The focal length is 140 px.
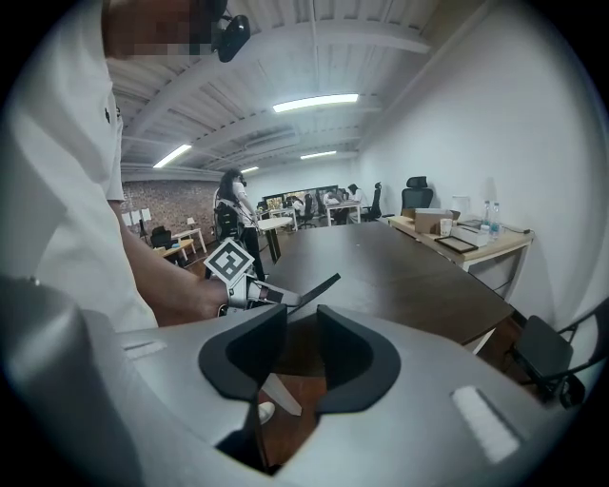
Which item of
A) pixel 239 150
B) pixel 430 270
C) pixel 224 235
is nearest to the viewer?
pixel 430 270

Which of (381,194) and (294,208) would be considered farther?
(294,208)

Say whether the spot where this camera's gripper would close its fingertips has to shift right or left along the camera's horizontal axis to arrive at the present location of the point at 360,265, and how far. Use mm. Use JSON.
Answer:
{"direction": "right", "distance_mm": 229}

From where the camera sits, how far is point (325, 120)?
2.703 metres

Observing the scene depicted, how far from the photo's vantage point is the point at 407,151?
1.737 meters

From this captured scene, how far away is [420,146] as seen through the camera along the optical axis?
1.432 m

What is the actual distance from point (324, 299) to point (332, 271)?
6.37 inches

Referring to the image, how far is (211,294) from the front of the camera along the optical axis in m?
0.212

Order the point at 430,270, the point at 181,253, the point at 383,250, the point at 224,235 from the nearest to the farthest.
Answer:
the point at 430,270, the point at 383,250, the point at 224,235, the point at 181,253

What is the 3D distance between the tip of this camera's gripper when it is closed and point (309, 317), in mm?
292

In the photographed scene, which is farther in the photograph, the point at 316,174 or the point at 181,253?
the point at 316,174

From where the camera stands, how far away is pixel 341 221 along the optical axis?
356.0 cm

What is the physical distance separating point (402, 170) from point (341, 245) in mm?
2284

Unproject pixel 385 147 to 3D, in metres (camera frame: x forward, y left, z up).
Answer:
(2.333, -1.580, 1.841)

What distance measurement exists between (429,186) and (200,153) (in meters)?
4.375

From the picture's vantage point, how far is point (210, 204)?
4185 millimetres

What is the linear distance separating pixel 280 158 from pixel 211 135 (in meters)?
2.338

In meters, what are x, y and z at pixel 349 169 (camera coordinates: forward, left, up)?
(4.328, -1.445, 2.343)

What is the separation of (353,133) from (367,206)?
2208mm

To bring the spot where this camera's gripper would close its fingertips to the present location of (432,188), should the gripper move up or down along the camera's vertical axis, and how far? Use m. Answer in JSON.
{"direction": "up", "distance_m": 0.738}

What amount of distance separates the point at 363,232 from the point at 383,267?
0.481 metres

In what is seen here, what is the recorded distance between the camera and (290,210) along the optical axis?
3.828 meters

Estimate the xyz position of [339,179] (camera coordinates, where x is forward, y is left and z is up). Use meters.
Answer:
(4.452, -1.106, 2.038)

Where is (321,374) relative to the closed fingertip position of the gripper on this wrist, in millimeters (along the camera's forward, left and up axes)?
(106, -36, -196)

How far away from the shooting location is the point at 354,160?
4199 mm

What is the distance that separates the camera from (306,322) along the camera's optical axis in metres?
0.340

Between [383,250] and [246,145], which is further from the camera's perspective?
[246,145]
